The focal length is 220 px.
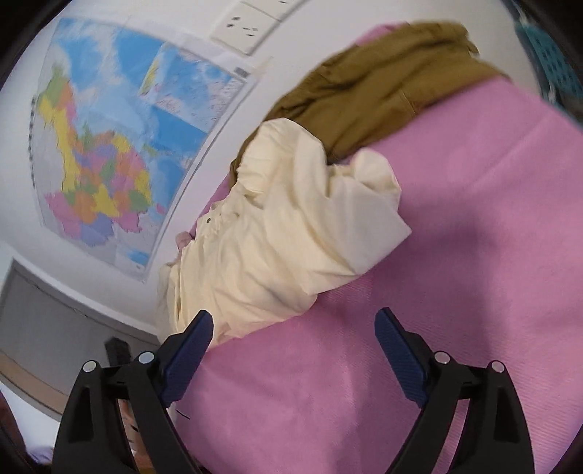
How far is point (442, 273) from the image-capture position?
12.7cm

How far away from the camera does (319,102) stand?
0.843 ft

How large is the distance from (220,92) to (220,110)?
4.2 centimetres

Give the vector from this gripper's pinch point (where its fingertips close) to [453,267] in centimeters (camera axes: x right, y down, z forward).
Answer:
(10.8, -2.4, -0.7)

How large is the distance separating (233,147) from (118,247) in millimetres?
636

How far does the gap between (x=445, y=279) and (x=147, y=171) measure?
633 mm

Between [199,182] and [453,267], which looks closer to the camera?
[453,267]

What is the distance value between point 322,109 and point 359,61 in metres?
0.09

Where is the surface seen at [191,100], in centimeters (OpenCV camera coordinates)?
(-20.8, -30.7, 35.3)

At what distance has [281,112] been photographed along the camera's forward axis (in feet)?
1.06

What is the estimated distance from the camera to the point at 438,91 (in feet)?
0.49

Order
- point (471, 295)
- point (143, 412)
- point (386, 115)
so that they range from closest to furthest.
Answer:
point (143, 412)
point (471, 295)
point (386, 115)

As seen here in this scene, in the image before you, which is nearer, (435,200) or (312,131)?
(435,200)

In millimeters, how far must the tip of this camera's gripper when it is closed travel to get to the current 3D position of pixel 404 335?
68

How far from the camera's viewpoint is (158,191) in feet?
1.72

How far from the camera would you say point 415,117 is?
0.18m

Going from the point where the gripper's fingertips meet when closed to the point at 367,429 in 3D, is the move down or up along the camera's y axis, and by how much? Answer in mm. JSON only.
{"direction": "down", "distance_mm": 99}

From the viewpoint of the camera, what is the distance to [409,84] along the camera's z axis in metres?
0.17

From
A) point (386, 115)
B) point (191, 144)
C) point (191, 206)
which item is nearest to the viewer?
point (386, 115)

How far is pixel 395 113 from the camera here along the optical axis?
7.28 inches

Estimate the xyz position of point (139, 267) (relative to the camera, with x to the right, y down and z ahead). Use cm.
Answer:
(-65.4, 8.4, 78.9)

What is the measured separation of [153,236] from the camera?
655mm

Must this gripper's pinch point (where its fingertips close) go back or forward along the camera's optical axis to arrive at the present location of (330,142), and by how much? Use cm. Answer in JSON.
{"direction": "forward", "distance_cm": 11.1}

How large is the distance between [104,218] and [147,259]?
24.9 centimetres

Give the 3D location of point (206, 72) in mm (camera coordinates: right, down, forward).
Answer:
(-168, -344, 312)

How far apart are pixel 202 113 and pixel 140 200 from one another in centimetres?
33.1

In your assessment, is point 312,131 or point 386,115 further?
point 312,131
